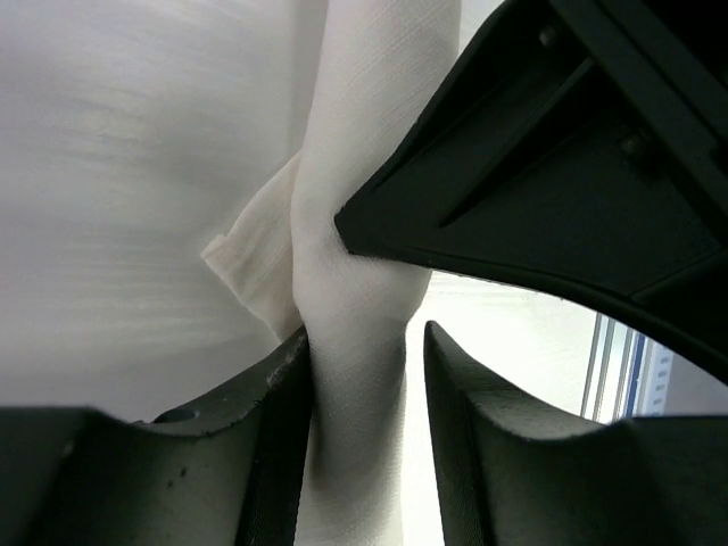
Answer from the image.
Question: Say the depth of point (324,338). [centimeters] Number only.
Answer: 13.2

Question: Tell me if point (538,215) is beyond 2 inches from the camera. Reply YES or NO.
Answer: YES

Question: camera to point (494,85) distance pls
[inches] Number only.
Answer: 3.9

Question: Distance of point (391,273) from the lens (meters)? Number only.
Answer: 0.129

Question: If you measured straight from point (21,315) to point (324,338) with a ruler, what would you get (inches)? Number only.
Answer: 2.9

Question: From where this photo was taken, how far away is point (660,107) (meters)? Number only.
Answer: 0.067

